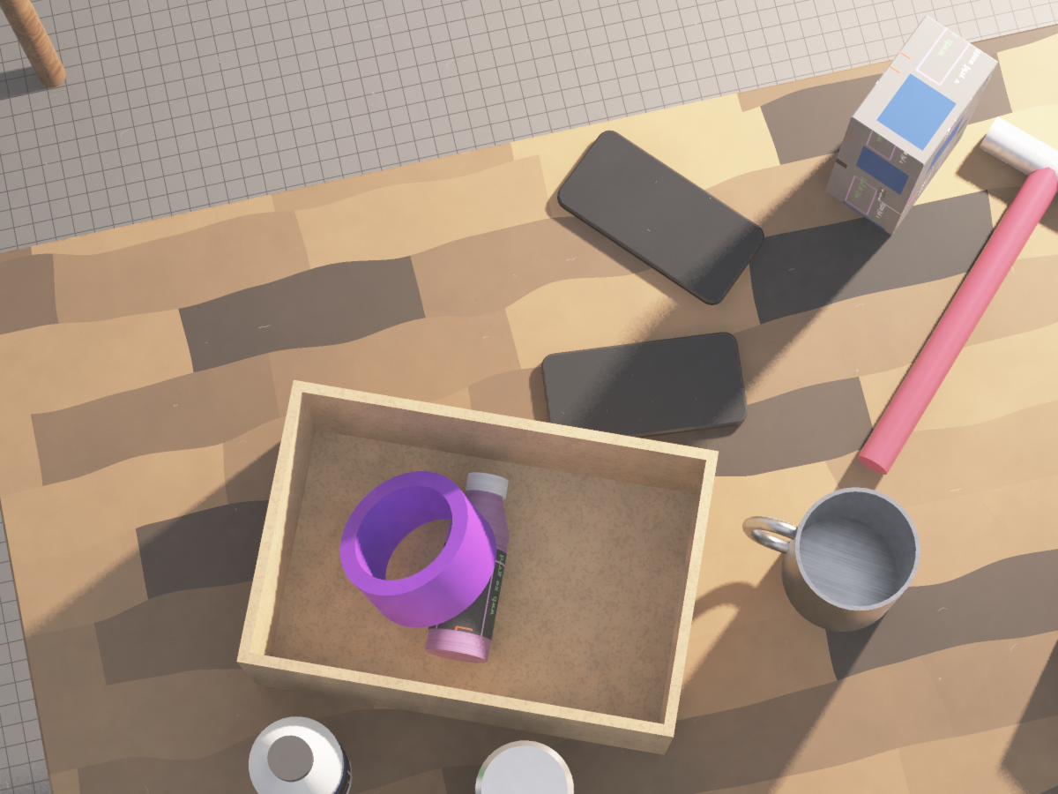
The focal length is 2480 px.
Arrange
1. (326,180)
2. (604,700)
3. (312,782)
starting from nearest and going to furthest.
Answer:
(312,782)
(604,700)
(326,180)

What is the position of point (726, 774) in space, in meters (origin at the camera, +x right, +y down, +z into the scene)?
(0.142, 0.271, 1.784)

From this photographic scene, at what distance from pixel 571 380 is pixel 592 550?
12.8 centimetres

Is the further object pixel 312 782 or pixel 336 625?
pixel 336 625

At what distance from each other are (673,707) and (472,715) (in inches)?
6.22

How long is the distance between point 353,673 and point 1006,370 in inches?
21.55

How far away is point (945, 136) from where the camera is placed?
1.736 metres

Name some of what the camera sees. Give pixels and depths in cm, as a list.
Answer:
- mug (844, 557): 181.7 cm
- phone (648, 386): 184.4 cm

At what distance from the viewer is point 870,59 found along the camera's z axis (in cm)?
255.6

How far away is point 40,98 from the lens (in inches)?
100.33

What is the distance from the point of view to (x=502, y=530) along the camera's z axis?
1787 mm

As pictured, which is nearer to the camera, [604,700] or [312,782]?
[312,782]

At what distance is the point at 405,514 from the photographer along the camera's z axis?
5.848 ft

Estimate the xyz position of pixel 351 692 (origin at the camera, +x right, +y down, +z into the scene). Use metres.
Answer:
(-0.125, 0.207, 1.743)

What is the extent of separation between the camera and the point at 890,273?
1873 millimetres

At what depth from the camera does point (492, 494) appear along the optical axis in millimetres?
1795

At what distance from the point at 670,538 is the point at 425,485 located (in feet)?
0.640

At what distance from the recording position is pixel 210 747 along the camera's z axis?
1.789m
